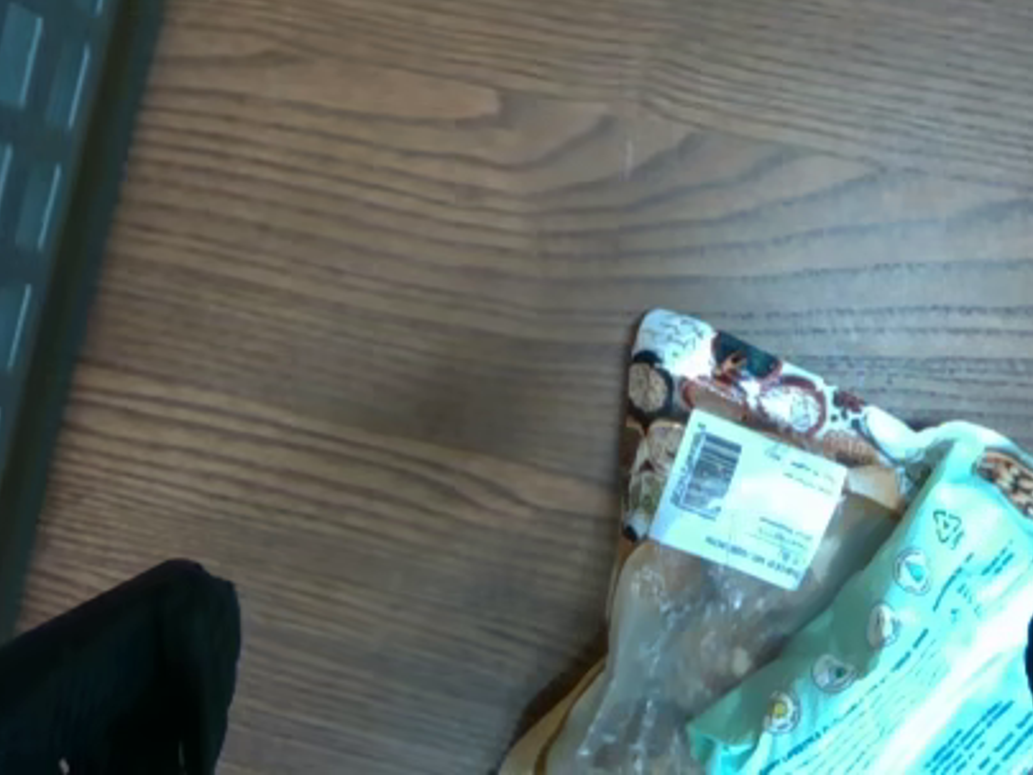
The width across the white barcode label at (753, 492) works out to 1.9 inches.
